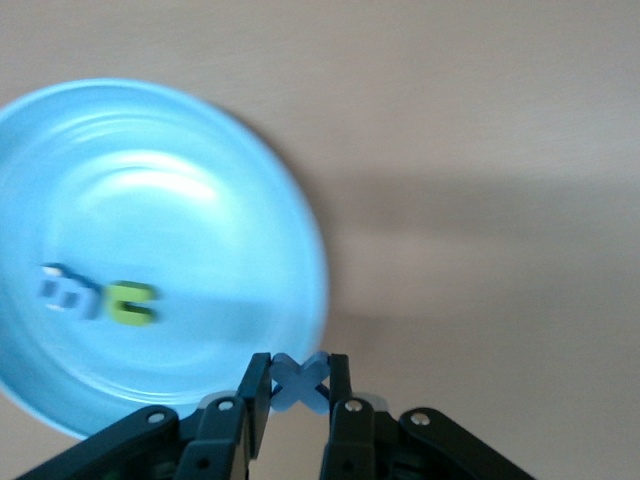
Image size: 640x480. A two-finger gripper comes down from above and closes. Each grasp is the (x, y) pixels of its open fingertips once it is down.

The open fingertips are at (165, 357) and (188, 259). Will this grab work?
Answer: No

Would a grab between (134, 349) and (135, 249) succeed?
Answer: Yes

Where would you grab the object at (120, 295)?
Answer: [[127, 349], [137, 248]]

